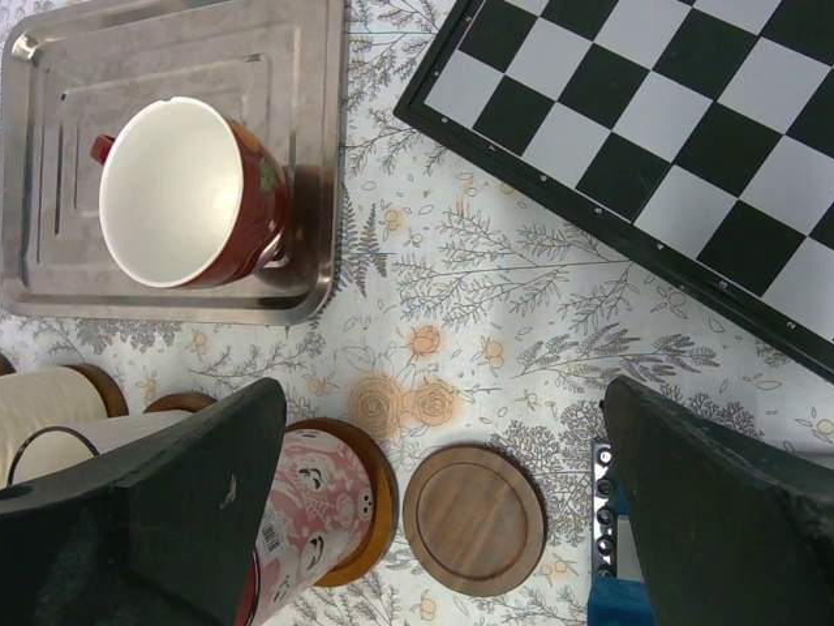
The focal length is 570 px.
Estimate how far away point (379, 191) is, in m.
0.37
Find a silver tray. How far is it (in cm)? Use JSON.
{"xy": [150, 67], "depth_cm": 44.4}
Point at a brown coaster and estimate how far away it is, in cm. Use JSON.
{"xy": [388, 487], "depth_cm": 35.4}
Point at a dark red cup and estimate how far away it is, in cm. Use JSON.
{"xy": [189, 196], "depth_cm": 38.5}
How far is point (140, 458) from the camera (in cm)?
9.0
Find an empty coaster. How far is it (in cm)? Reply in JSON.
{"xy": [473, 521], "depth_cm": 33.5}
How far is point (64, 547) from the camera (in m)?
0.06
